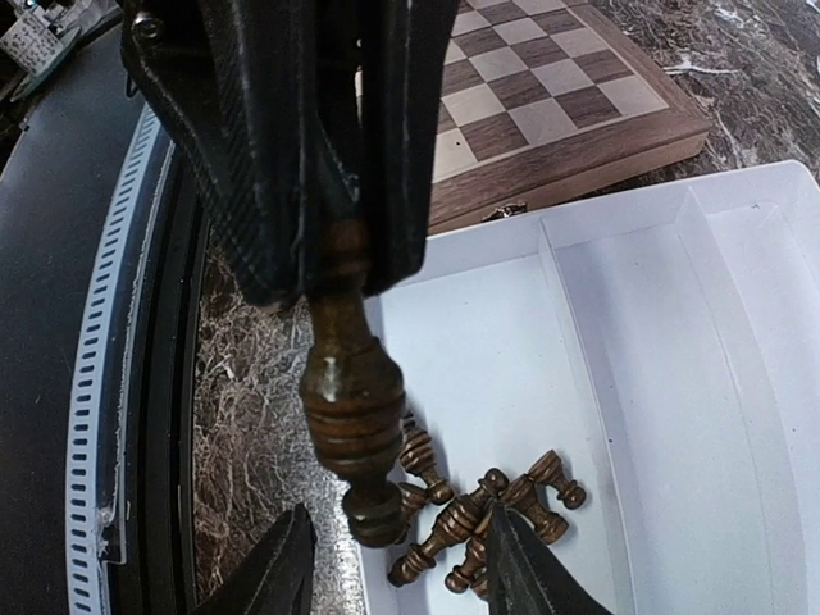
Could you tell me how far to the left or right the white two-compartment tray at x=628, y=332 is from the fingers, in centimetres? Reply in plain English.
From here, 10.9 centimeters right.

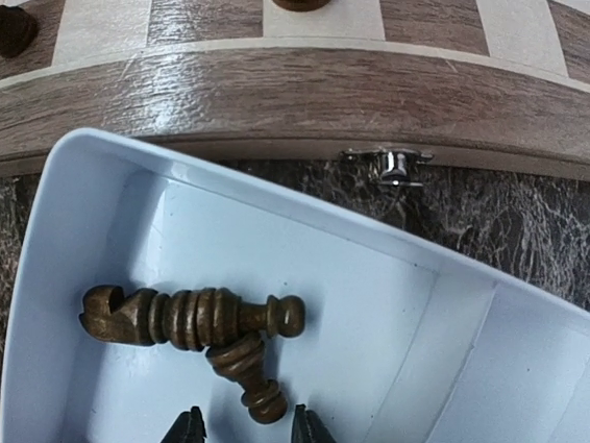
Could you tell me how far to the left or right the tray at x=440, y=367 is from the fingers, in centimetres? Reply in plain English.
From here, 4.7 centimeters right.

